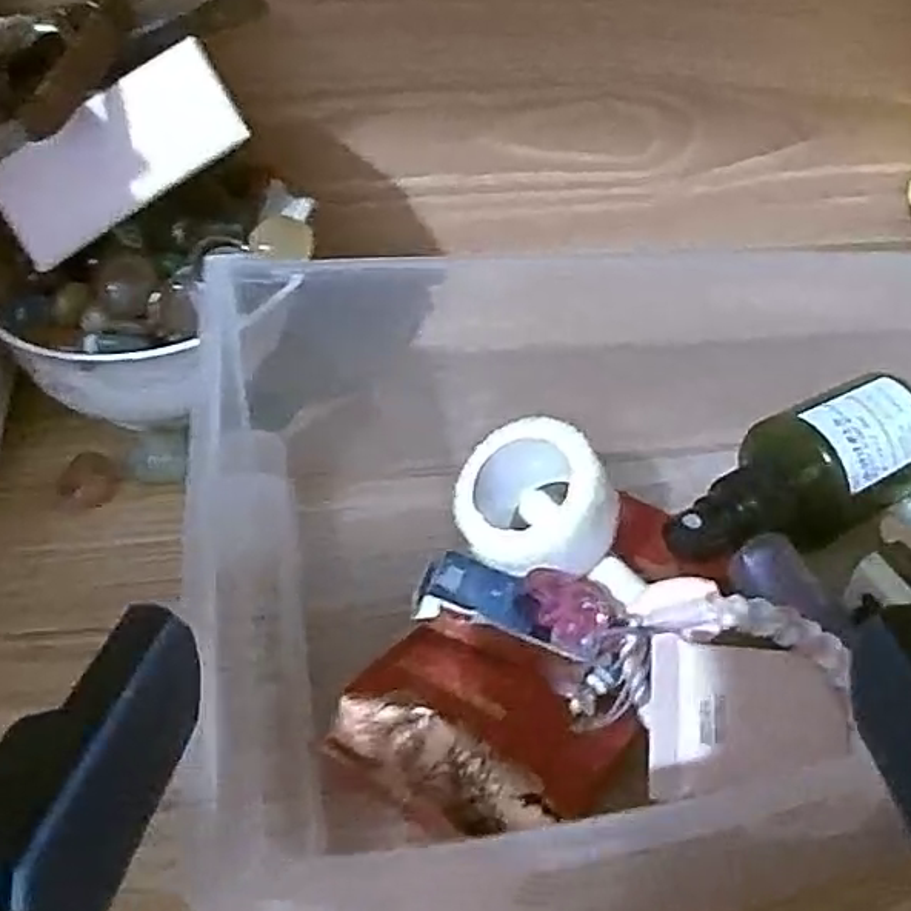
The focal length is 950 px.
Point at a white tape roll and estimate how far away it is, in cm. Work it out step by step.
Location: (530, 499)
Edge pixels: (454, 493), (616, 496)
Size in pixels = sqrt((616 - 454)^2 + (496 - 493)^2) = 162 px
Actual size ≈ 4.0 cm
Depth = focal length * actual size / size in pixels = 950 * 4.0 / 162 = 23.5 cm
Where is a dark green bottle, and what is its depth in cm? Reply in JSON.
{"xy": [837, 457], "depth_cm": 24.8}
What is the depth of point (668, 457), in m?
0.303
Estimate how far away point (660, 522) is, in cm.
25.2
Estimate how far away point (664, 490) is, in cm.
29.1
